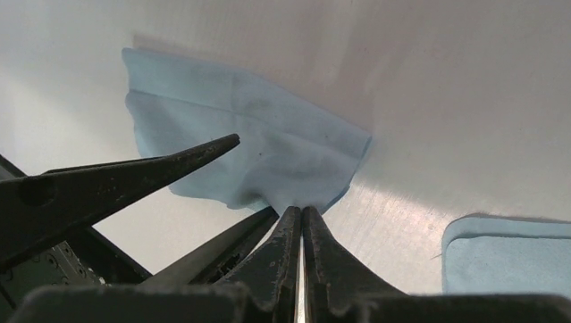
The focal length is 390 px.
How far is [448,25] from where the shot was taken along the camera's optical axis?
0.419 ft

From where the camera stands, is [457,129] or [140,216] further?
[140,216]

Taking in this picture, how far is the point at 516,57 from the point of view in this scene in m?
0.120

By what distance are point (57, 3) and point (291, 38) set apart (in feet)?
0.491

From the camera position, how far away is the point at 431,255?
15.7 centimetres

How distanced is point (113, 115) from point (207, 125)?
0.072 m

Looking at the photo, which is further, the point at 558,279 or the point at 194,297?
the point at 558,279

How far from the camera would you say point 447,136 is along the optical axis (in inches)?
5.46

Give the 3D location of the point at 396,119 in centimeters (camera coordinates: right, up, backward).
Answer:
(4.3, 1.6, -14.6)

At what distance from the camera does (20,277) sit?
137 millimetres

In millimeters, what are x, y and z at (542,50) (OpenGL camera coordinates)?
(81, 35, -116)

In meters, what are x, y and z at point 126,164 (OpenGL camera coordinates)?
(-0.049, -0.001, -0.121)

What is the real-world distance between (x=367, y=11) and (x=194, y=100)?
9.5cm

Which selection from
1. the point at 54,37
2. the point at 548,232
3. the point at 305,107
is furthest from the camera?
the point at 54,37

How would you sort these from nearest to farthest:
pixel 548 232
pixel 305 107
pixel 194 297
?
pixel 194 297, pixel 548 232, pixel 305 107

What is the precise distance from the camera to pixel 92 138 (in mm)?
246

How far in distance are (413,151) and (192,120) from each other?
0.109 meters

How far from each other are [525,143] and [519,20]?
0.040m

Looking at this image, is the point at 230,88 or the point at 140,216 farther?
the point at 140,216

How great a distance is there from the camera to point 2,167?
31.8 cm

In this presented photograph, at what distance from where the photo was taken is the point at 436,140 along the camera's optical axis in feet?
0.463

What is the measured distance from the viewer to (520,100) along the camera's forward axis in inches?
4.85

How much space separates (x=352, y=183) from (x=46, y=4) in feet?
0.662
